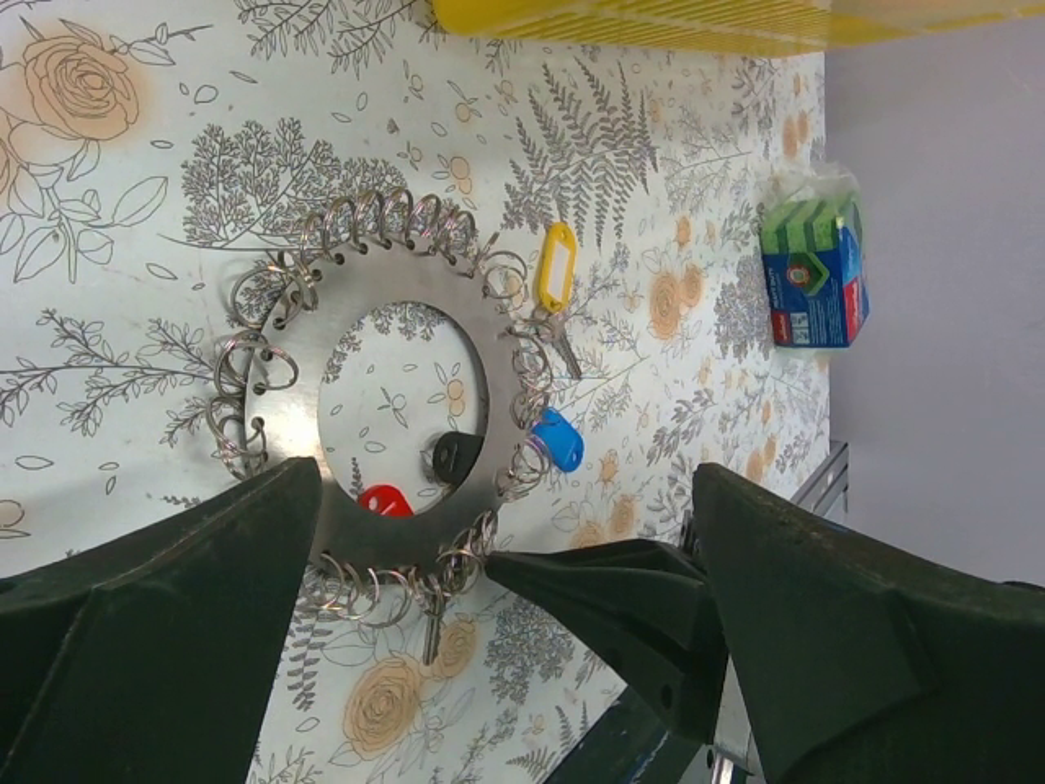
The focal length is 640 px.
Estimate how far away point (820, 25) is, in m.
0.36
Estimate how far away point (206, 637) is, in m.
0.10
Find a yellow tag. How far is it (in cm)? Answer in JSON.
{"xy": [560, 244], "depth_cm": 33.1}
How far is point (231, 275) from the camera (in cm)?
20.5
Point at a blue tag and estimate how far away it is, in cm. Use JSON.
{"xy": [564, 441], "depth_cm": 33.3}
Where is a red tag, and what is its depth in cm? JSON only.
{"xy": [382, 498], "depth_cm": 25.3}
